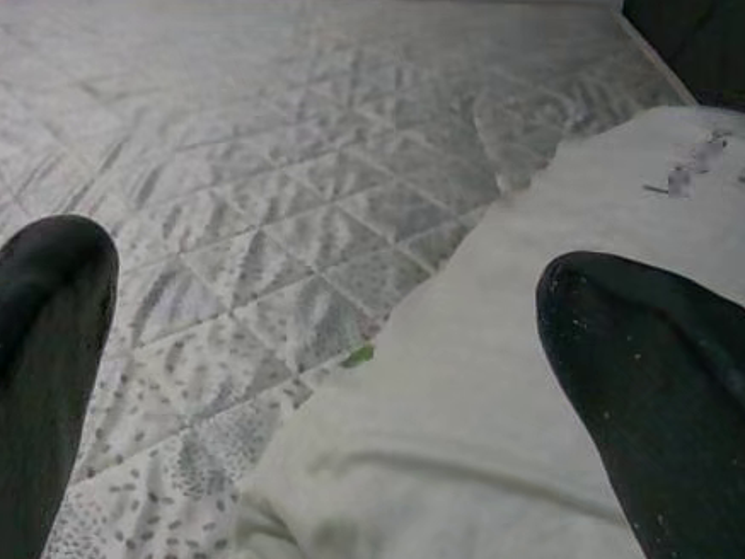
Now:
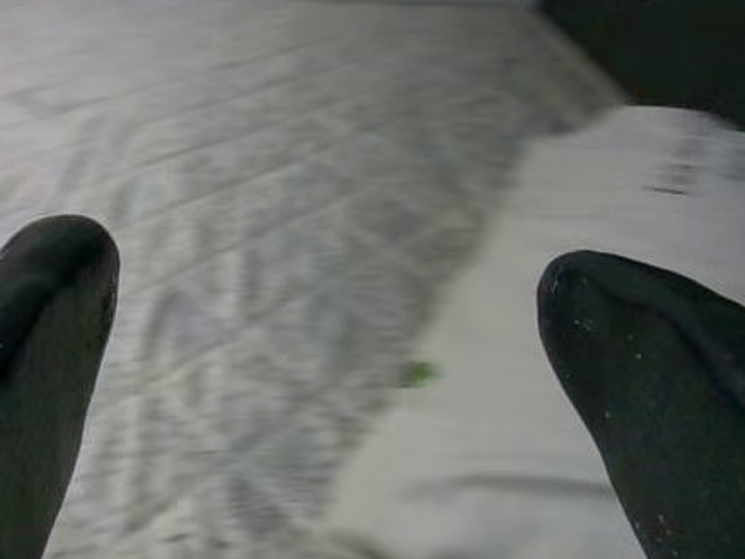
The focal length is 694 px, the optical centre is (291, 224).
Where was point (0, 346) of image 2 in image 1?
on the gripper
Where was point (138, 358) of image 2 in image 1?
[130, 326]
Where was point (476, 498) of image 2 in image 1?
[369, 474]
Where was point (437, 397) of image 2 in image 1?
[365, 378]
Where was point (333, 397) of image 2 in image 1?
[304, 378]
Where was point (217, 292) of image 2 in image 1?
[218, 271]
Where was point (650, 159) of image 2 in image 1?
[659, 158]
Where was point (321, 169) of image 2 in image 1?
[351, 161]
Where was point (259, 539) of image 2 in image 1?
[196, 498]
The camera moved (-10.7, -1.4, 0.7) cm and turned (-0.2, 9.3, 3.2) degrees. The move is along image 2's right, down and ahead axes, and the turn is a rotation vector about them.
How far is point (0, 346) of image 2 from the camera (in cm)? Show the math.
In image 1: it moves with the camera, so can't triangulate
Estimated depth: about 6.7 cm
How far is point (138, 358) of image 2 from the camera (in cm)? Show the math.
In image 1: (130, 326)
Lens distortion: small
Without the rotation = (130, 326) rotated by (0.2, -9.3, -3.2) degrees = (12, 341)
Parallax in x = 12 - 138 = -126 px
Pixels from centre = 12 - 291 = -279 px
Depth = (focal length * move right - pixels from centre * move ahead) / parallax = (694 * (-10.7) - (-279) * 0.7) / (-126) = (-7425.8 - (-195.3)) / (-126) = -7230.5 / (-126) = 57.4 cm
